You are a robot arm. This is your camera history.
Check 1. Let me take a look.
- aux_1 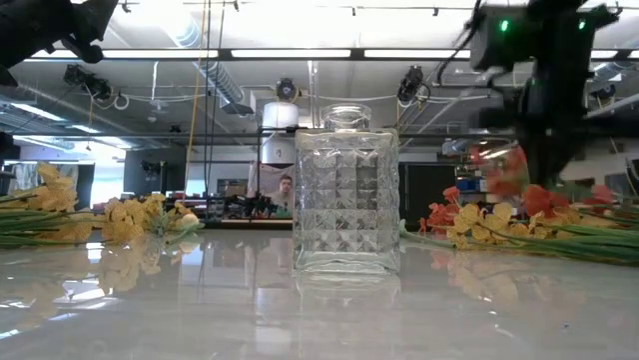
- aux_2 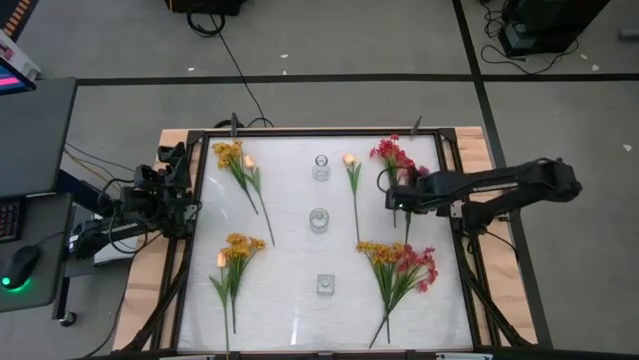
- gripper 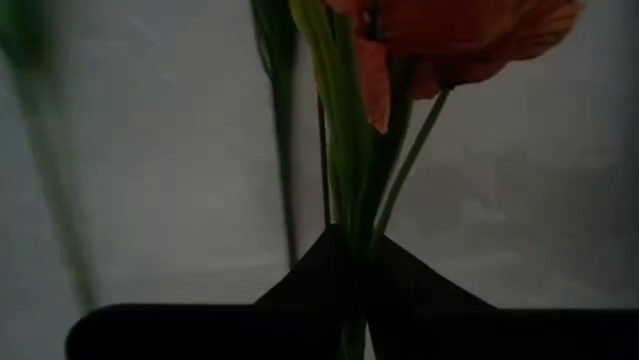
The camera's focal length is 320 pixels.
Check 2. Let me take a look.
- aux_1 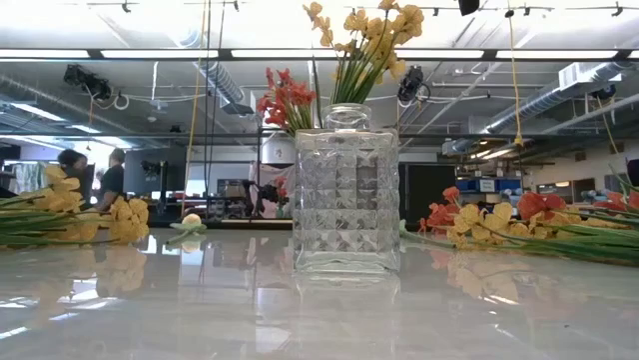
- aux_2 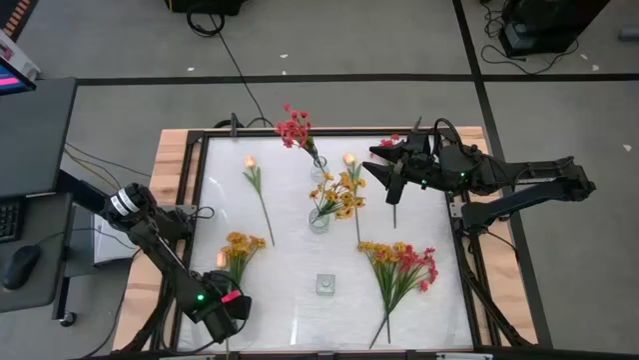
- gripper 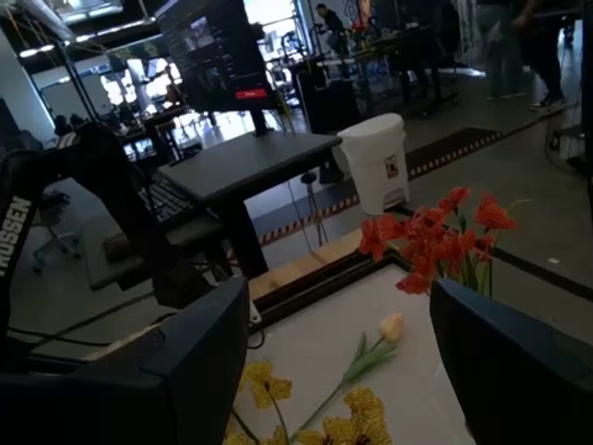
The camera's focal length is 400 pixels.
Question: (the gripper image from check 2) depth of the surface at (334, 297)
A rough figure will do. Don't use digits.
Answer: Seventy-five centimetres.

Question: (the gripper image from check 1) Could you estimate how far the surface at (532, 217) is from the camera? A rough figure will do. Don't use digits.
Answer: Sixteen centimetres.

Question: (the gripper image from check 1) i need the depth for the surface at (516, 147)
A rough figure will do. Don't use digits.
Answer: Sixteen centimetres.

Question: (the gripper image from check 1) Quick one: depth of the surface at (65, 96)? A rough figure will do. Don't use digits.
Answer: Nineteen centimetres.

